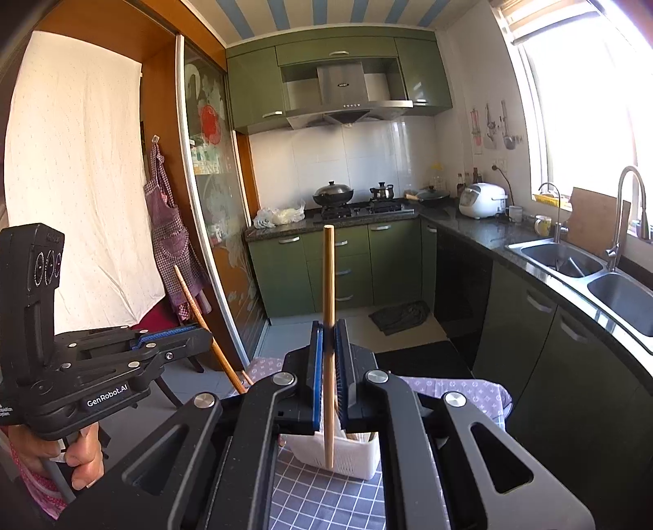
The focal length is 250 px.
Prompt: Calculate the distance from the spot at column 218, row 93 to the spot at column 291, row 302.
1. 1.72 m
2. 2.71 m
Response: 1. 1.72 m

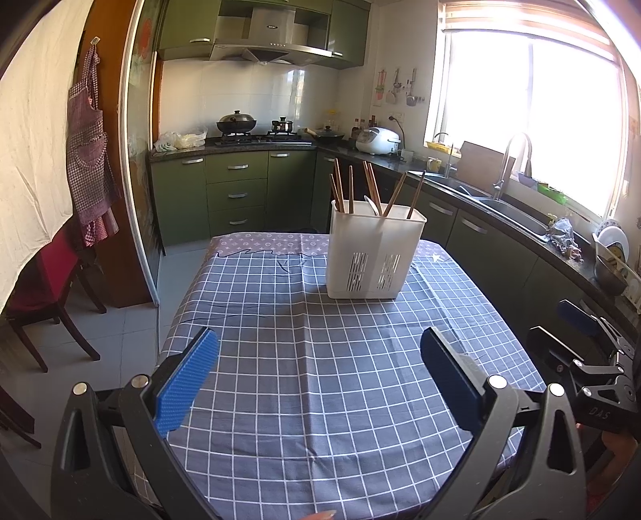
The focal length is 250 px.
Prompt: Calculate the distance from the spot at column 296, row 173 to the spot at column 273, row 317.
1. 3.25 m
2. 1.69 m
Response: 2. 1.69 m

